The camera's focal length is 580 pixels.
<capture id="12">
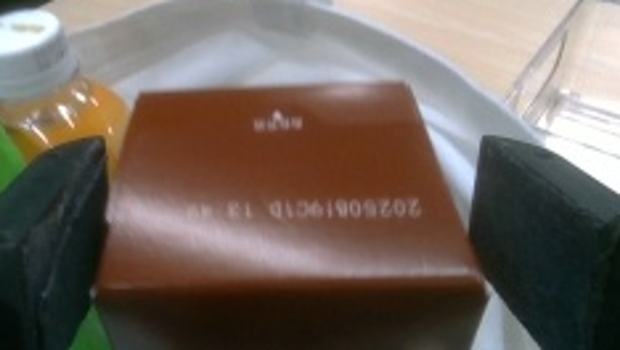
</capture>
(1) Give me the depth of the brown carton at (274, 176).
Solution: 9.3 cm.
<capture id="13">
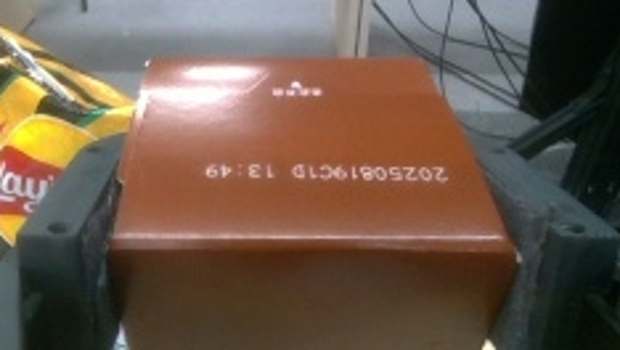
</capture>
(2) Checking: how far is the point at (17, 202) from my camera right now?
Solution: 18.0 cm.
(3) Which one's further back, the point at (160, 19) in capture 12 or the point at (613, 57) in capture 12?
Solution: The point at (613, 57) in capture 12.
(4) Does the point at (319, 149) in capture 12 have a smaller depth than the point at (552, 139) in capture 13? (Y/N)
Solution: Y.
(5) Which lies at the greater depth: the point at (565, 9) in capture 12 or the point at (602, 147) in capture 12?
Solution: The point at (565, 9) in capture 12.
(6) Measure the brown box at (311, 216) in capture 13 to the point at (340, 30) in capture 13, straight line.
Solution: 178.9 cm.
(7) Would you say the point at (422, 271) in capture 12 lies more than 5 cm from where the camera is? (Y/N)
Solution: Y.
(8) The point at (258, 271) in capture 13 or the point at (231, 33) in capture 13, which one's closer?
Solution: The point at (258, 271) in capture 13.
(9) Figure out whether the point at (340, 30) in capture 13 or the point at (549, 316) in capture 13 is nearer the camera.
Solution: The point at (549, 316) in capture 13.
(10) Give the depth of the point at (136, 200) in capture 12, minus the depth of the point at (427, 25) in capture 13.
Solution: -199.9 cm.
